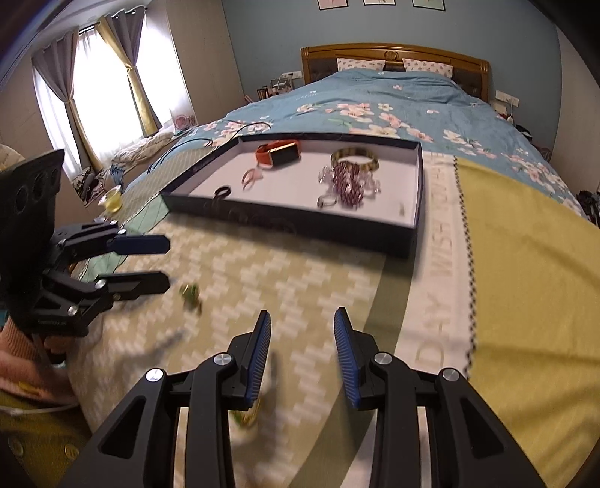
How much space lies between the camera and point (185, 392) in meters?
0.06

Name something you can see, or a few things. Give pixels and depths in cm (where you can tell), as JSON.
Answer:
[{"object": "dark blue tray", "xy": [296, 223], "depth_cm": 18.8}, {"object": "small cup", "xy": [111, 201], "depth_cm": 32.0}, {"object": "yellow blanket", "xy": [525, 263]}]

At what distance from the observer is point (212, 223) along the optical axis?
23.5 cm

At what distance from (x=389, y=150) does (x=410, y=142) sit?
0.03 meters

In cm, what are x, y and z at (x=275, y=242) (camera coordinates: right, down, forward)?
(-2.2, -1.5, 19.9)

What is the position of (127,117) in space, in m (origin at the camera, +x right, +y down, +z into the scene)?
(-1.848, -1.513, 1.564)

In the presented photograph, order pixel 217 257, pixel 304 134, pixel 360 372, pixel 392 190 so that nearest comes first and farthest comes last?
pixel 360 372 < pixel 217 257 < pixel 392 190 < pixel 304 134

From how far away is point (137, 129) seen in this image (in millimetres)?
1736

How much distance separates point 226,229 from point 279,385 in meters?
0.16

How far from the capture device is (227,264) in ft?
0.62

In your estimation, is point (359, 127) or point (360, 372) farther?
point (359, 127)

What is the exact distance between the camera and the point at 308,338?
13.7cm

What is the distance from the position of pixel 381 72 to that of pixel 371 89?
0.74 metres

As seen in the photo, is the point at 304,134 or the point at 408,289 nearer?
the point at 408,289

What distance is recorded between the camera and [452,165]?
0.802 feet

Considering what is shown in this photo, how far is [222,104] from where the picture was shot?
214.9cm

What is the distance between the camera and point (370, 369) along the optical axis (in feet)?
0.25

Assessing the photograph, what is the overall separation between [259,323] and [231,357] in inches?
1.23
